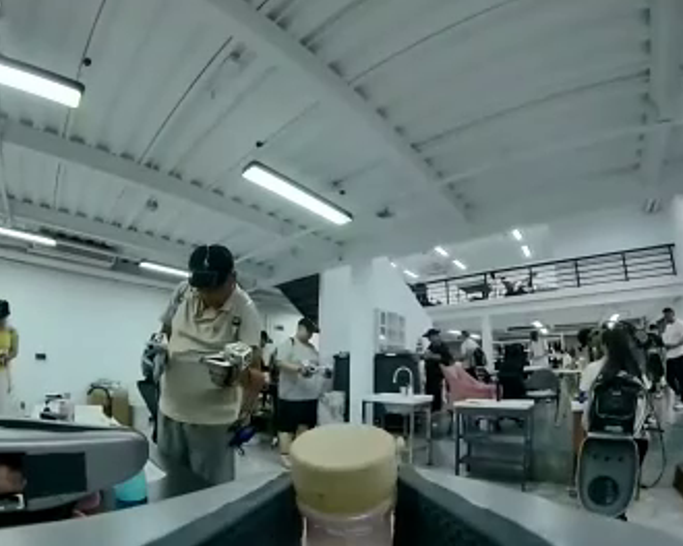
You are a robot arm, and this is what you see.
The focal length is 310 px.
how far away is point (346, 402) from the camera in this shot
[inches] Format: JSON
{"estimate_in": 145.1}

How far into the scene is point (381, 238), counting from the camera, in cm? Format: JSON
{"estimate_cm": 396.8}

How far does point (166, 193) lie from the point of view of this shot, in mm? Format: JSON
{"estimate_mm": 2735}

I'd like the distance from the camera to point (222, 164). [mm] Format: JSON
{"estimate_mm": 2648}

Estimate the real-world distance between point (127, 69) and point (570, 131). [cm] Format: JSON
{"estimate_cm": 303.7}

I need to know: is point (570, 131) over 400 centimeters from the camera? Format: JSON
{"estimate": false}

